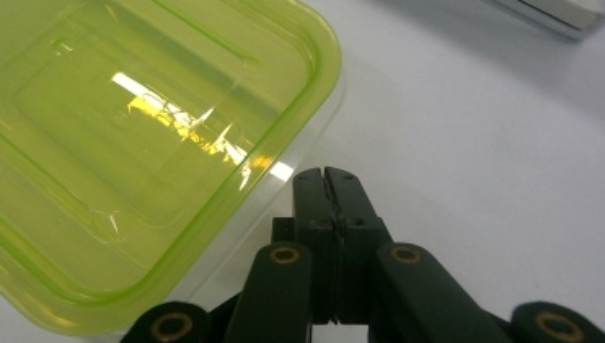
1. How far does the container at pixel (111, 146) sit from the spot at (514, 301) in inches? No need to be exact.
7 inches
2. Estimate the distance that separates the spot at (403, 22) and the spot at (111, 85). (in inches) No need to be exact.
6 inches
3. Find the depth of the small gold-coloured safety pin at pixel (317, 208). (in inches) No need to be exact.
I don't see the small gold-coloured safety pin anywhere in the frame.
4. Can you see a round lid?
no
